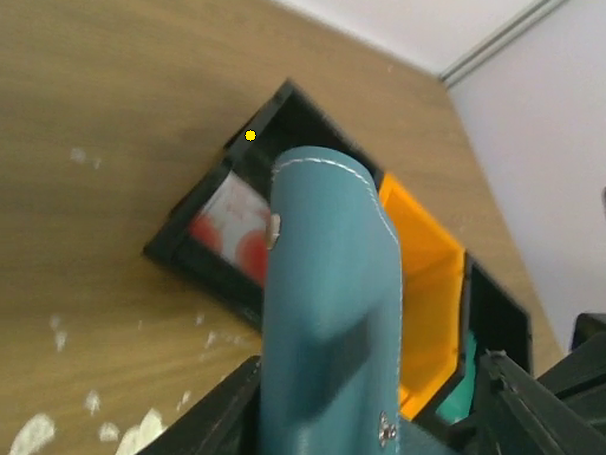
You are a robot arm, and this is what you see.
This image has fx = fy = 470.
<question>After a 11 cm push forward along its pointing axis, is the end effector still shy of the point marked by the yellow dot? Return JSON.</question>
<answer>{"value": true}</answer>
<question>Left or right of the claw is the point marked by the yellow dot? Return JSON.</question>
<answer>{"value": "left"}</answer>
